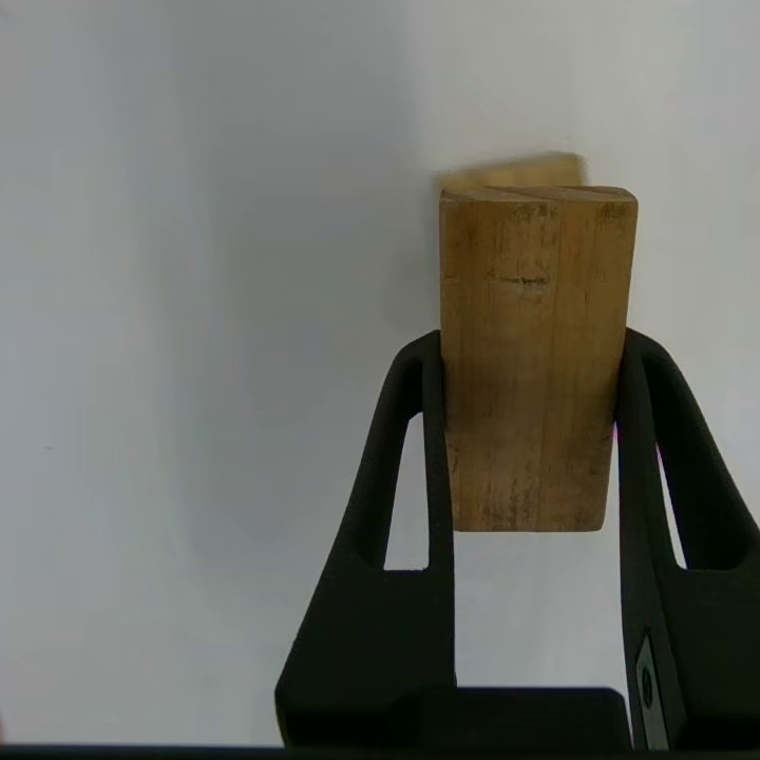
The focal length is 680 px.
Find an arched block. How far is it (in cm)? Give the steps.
Location: (511, 170)
Edges: (438, 175), (585, 168)
Size in pixels = √((585 - 438)² + (175 - 168)²) = 147 px
True size ≈ 4.3 cm
Depth = focal length × true size / size in pixels = 680 × 4.3 / 147 = 19.9 cm
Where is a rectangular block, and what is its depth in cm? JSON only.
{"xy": [536, 358], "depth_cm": 12.0}
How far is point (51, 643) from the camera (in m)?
0.23
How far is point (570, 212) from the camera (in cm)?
11.1
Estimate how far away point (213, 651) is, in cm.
23.7
